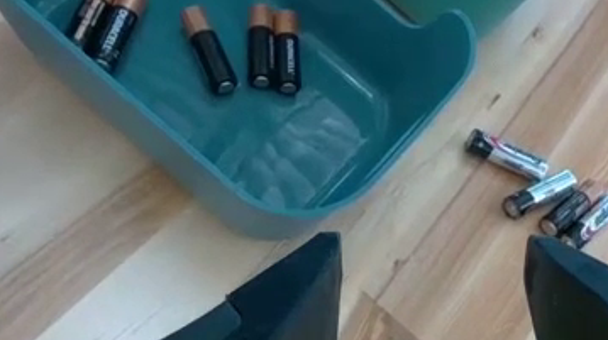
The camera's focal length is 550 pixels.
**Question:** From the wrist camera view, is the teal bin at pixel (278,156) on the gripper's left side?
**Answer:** Yes

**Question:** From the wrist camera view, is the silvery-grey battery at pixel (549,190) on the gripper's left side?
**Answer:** No

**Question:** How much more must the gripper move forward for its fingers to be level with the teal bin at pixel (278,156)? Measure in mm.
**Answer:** 171 millimeters

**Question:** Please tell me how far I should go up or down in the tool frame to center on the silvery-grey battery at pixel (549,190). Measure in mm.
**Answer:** Down by 66 millimeters

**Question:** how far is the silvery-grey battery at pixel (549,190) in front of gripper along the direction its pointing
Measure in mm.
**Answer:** 200 millimeters

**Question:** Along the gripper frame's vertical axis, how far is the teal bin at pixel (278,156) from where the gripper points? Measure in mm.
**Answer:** Down by 35 millimeters

